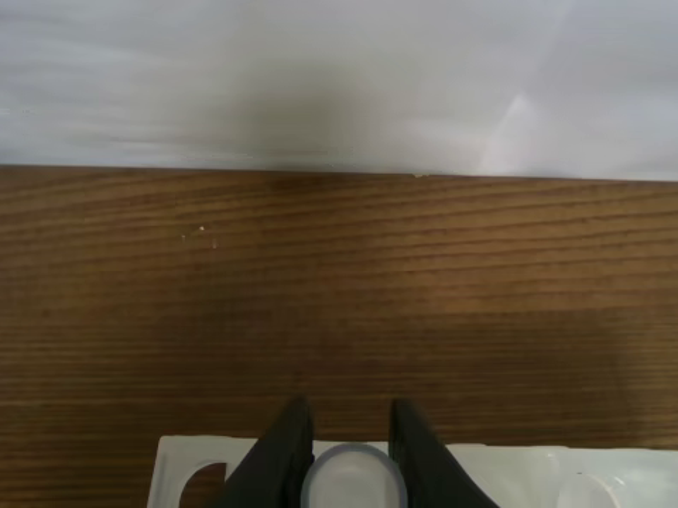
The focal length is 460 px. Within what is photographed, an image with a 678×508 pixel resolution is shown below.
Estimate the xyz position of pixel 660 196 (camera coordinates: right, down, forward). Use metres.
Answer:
(0.184, -0.033, 0.257)

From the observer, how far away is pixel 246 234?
9.37 inches

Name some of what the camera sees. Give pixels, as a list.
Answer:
- test tube (355,484)

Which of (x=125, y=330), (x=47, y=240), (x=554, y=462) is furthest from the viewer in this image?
(x=47, y=240)

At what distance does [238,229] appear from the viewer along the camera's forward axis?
239 mm

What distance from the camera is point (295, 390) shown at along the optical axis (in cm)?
20.4

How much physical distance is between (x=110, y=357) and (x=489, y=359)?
17.4 centimetres

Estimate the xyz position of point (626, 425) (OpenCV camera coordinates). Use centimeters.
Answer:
(13.0, 7.7, 20.2)

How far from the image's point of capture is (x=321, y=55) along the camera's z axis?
7.41 inches

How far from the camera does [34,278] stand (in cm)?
22.7

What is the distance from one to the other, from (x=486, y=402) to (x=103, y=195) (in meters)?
0.22

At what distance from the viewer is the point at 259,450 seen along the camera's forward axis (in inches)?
2.89

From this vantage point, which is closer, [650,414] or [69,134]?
[650,414]

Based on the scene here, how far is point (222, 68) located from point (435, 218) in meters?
0.13

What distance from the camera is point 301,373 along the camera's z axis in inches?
8.18

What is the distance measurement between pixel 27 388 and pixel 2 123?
0.426 ft

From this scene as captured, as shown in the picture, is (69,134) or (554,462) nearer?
(554,462)

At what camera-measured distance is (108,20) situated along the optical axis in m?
0.17
